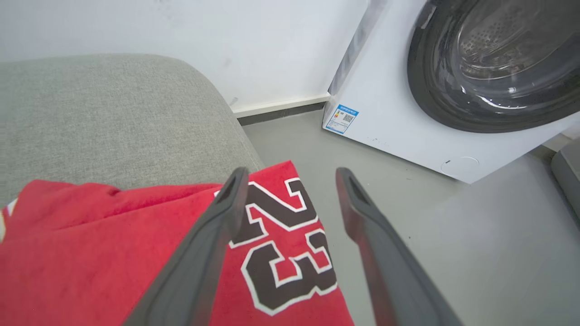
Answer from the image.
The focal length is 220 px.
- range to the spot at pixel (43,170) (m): 0.154
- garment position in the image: (113,254)
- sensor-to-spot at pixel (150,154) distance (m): 0.193
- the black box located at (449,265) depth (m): not in frame
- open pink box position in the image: not in view
